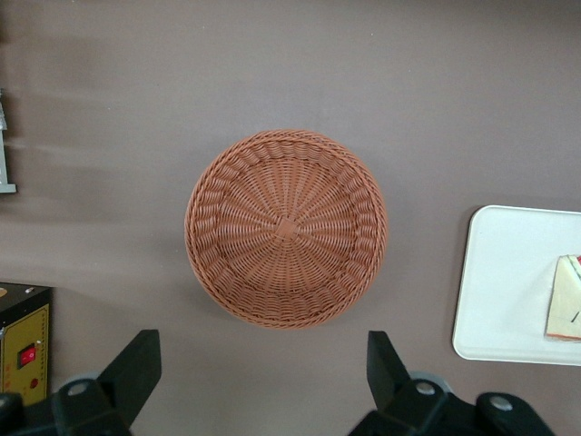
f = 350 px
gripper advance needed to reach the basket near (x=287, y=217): 39 cm
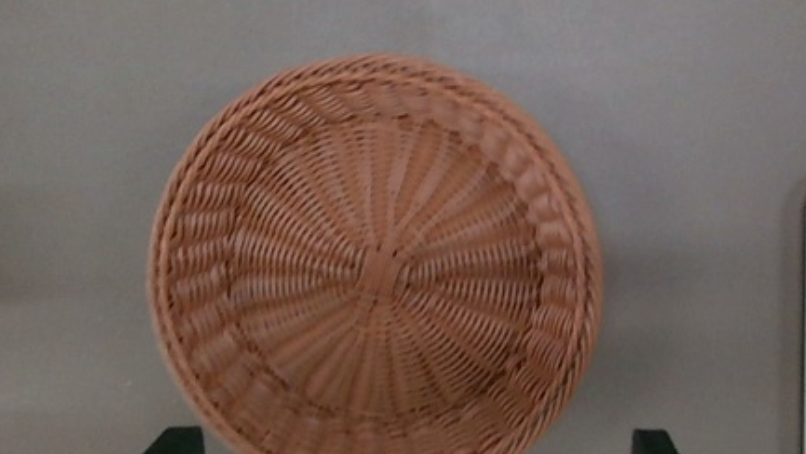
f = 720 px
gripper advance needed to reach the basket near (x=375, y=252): 34 cm
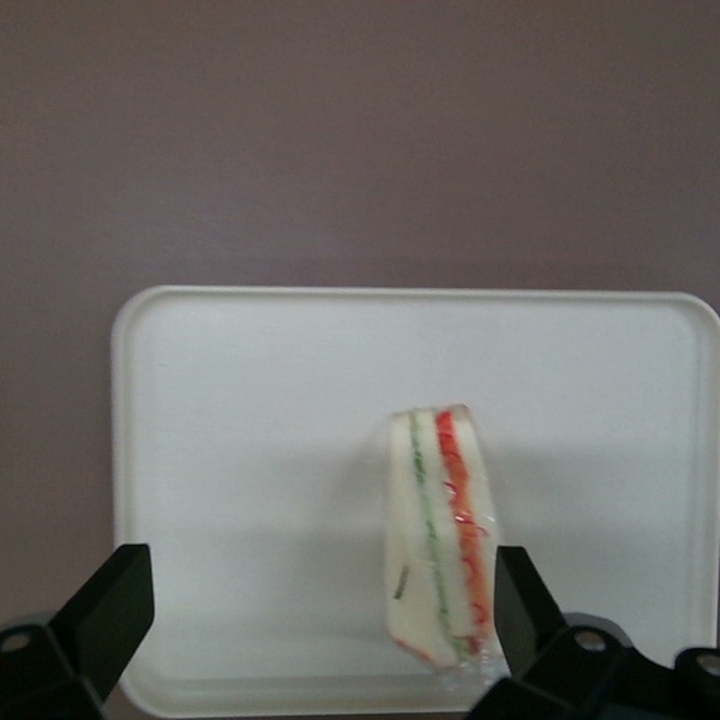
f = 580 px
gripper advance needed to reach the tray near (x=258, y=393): 20 cm
